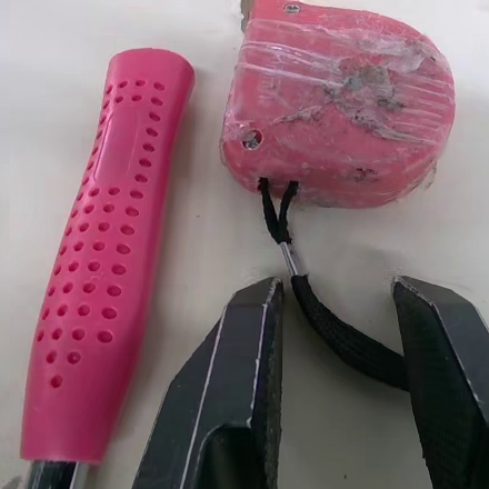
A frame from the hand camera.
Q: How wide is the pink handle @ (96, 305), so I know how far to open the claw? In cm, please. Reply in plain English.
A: It's about 2.0 cm across.
